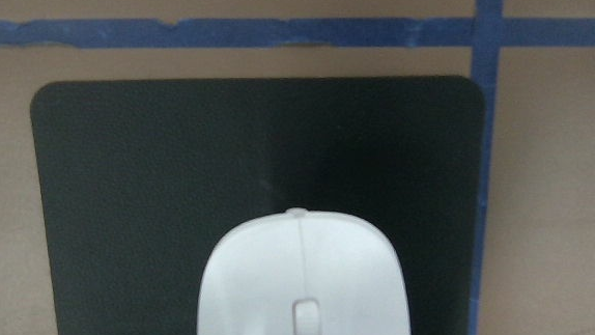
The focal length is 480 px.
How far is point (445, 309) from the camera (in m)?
0.190
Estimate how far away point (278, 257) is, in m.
0.132
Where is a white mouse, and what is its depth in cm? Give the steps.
Location: (303, 329)
Opposite edges: (198, 325), (408, 325)
Apparent size = 408 - 198 = 210 px
Actual size ≈ 6.0 cm
Depth = focal length * actual size / apparent size = 480 * 6.0 / 210 = 13.7 cm
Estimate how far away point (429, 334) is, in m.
0.192
